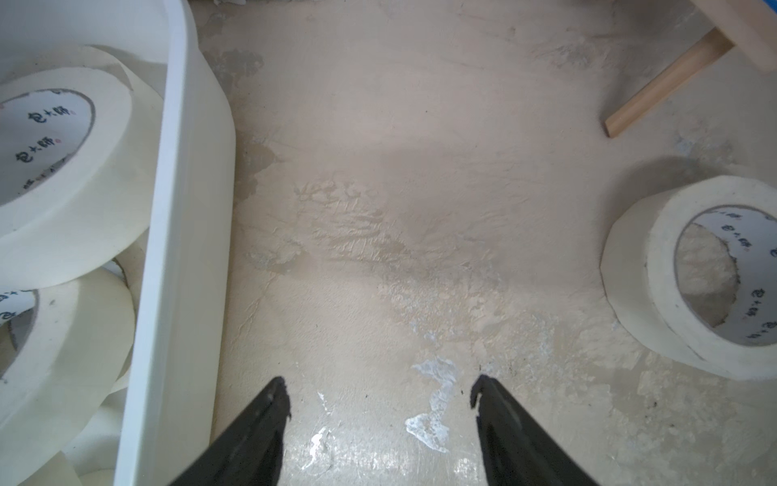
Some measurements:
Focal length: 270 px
[request] Determine whether the removed roll at pixel (79, 117) is positioned to the right of the gripper in the frame. Write 1 for yes and 0 for no.
[reply] 0
[request] In the wrist camera, up or down from the end effector centerline, how far is the removed roll at pixel (79, 117) in millimeters? A rough figure will do.
[reply] Up: 78mm
[request] 190mm forward along the gripper axis — would that still leave it short of the removed roll at pixel (79, 117)? Write 1 for yes and 0 for no.
[reply] 0
